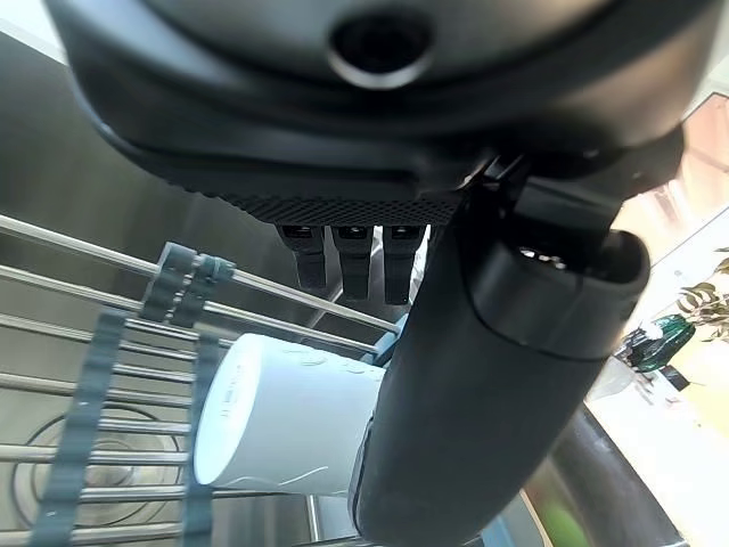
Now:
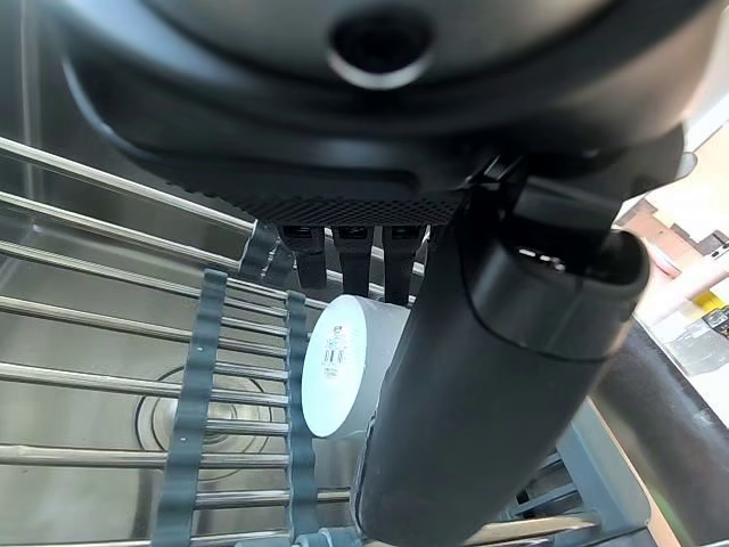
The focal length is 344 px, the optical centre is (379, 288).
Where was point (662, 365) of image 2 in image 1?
hidden
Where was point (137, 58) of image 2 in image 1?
on the gripper
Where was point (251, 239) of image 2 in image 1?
[155, 280]
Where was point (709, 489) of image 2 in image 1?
[610, 513]
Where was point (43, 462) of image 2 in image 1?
out of view
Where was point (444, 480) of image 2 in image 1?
on the gripper
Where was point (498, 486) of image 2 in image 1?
on the gripper
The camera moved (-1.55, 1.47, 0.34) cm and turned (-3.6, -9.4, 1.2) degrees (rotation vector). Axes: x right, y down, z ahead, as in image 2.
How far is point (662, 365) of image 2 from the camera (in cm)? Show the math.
In image 1: hidden, so can't triangulate
Estimated depth: about 41.2 cm
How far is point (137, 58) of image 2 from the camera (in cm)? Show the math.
In image 1: it moves with the camera, so can't triangulate
Estimated depth: about 4.5 cm
